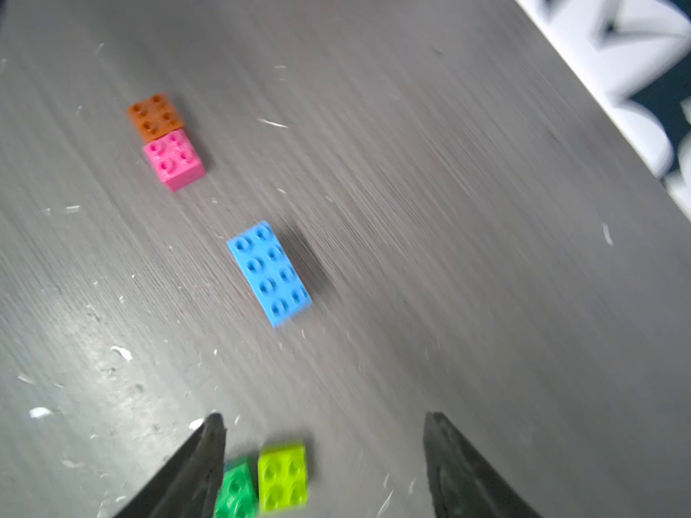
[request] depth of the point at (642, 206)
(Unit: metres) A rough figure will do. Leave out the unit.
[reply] 0.33
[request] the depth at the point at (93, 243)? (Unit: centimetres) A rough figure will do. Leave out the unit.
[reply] 22
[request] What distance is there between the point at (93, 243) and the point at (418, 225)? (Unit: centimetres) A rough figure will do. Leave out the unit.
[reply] 27
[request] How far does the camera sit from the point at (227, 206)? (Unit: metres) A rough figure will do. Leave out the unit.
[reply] 0.24
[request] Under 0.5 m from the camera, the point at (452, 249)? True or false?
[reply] True.
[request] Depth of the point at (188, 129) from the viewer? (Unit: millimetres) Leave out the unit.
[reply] 252
